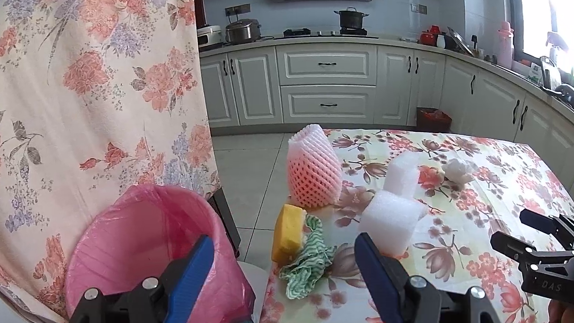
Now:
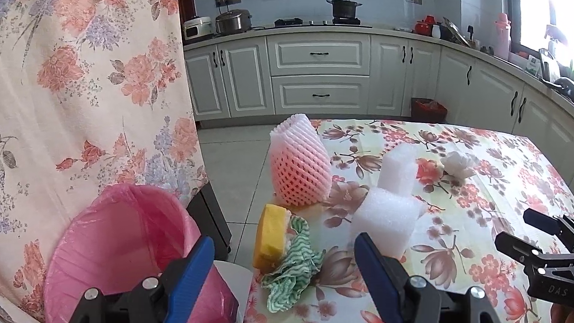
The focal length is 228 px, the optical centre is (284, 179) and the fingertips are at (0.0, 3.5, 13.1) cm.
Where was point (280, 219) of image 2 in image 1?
[297, 217]
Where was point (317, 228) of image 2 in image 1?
[328, 227]
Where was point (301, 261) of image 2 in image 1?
[316, 254]
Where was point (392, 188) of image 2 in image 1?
[396, 192]
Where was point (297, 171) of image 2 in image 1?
[312, 175]
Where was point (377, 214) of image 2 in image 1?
[383, 214]
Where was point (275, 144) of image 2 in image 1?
[292, 151]
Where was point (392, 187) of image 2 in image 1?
[396, 191]
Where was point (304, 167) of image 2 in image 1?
[318, 172]
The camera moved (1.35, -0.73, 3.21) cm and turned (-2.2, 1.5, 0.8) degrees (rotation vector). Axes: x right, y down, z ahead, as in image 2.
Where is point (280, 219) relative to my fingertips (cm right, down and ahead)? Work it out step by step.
In image 1: (297, 217)
Lens distortion: too large to triangulate
Estimated depth ~ 23.9 cm
Right of the camera = (x - centre x) * depth / focal length = (280 - 284) * 23.9 / 228 = -0.4 cm
Down from the camera = (y - centre y) * depth / focal length = (219 - 179) * 23.9 / 228 = 4.2 cm
Offset = (right, down, depth) - fingertips = (-0.4, 4.2, 23.9) - (0.0, 3.5, 13.1) = (-0.4, 0.7, 10.8) cm
If I closed now, would that point be between the fingertips? no
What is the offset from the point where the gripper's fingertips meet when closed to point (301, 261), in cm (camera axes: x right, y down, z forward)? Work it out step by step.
In image 1: (316, 254)
Lens distortion: small
Corrected for the turn = (316, 254) rotated by (2.2, -1.5, -0.8) degrees = (311, 244)
Shift in y = 244 - 261 = -17 px
Pixels from centre = 244 - 179 = 65 px
Depth = (focal length * move down - pixels from centre * move ahead) / shift = (228 * (-0.73) - 65 * 3.21) / (-17) = (-166.44 - 208.65) / (-17) = -375.09 / (-17) = 22.1 cm
Right of the camera ~ 1.8 cm
Down from the camera ~ 8.3 cm
Offset = (right, down, depth) - fingertips = (1.8, 8.3, 22.1) - (0.0, 3.5, 13.1) = (1.8, 4.8, 9.0) cm
If I closed now, would that point be between the fingertips? no
